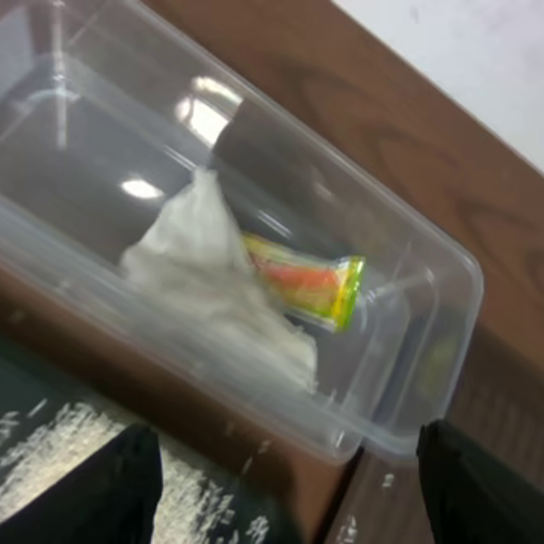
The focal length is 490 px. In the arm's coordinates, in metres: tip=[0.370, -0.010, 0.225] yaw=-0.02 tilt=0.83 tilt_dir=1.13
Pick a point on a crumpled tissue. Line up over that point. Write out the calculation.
Crumpled tissue: pixel (207, 280)
Spot straight below the gripper: (127, 424)
Error right in the image ≈ 0.032 m
Error up in the image ≈ 0.084 m
Image right, in the arm's axes = (cos(yaw), sin(yaw)) = (cos(-0.02), sin(-0.02)) = (1.000, -0.020)
Image up, in the arm's axes = (-sin(yaw), cos(yaw)) = (0.020, 1.000)
Move = error right × image right + error up × image up = 0.032 × (1.000, -0.020) + 0.084 × (0.020, 1.000) = (0.034, 0.083) m
Goal = tip + move = (0.370, -0.010) + (0.034, 0.083) = (0.404, 0.073) m
Distance to move = √(0.034² + 0.083²) = 0.090 m
Lined up before moving (within 0.02 m)? 0.090 ≥ 0.02, so no
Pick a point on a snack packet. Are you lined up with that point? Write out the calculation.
Snack packet: pixel (306, 287)
Spot straight below the gripper: (127, 424)
Error right in the image ≈ 0.108 m
Error up in the image ≈ 0.092 m
Image right, in the arm's axes = (cos(yaw), sin(yaw)) = (cos(-0.02), sin(-0.02)) = (1.000, -0.020)
Image up, in the arm's axes = (-sin(yaw), cos(yaw)) = (0.020, 1.000)
Move = error right × image right + error up × image up = 0.108 × (1.000, -0.020) + 0.092 × (0.020, 1.000) = (0.110, 0.090) m
Goal = tip + move = (0.370, -0.010) + (0.110, 0.090) = (0.480, 0.080) m
Distance to move = √(0.110² + 0.090²) = 0.142 m
Lined up (within 0.02 m)? 0.142 ≥ 0.02, so no
